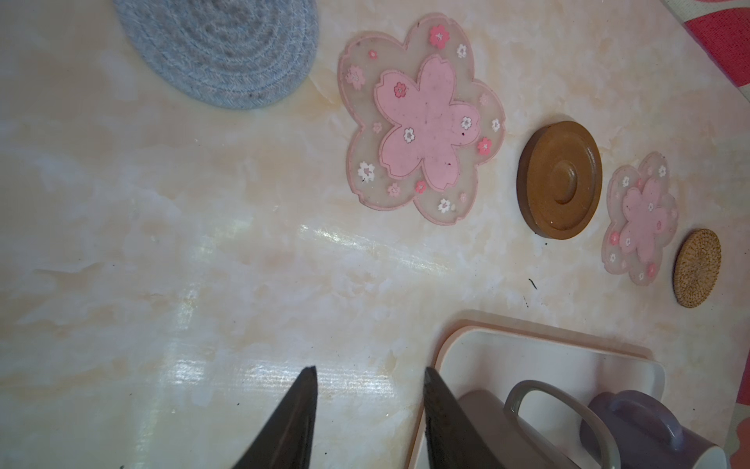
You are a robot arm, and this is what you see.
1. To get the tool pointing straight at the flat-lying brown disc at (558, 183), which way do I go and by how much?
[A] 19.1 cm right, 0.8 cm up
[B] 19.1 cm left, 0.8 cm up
A
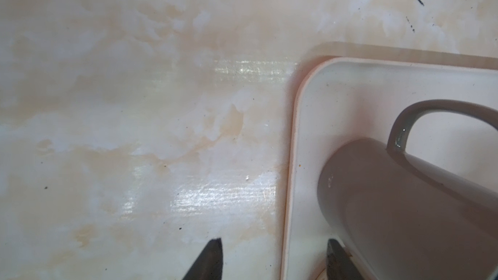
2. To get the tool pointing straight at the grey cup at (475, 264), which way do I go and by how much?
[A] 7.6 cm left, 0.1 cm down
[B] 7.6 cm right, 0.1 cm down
B
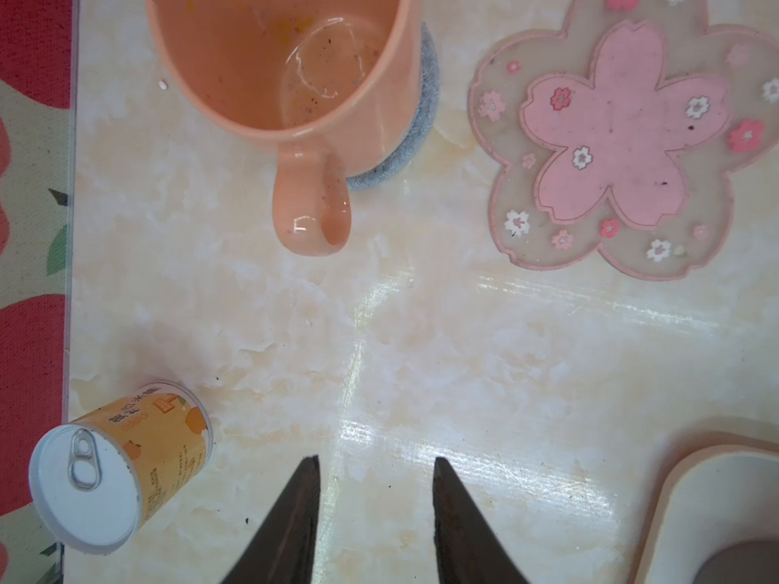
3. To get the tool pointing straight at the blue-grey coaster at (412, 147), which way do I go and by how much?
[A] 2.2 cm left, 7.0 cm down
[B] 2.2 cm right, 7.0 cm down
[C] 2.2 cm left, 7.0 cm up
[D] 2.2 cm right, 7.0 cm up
D
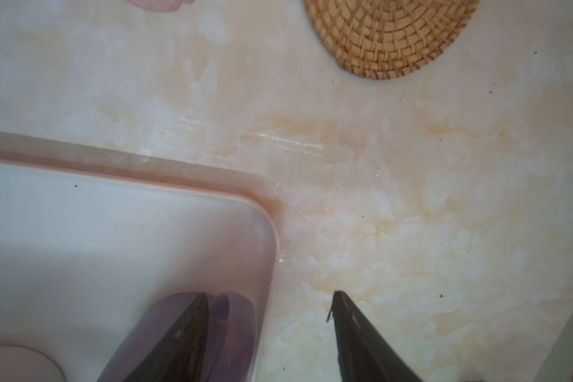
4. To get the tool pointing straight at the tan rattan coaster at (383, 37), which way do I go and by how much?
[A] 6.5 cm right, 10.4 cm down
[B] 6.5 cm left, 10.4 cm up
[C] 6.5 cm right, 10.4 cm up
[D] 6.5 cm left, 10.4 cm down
C
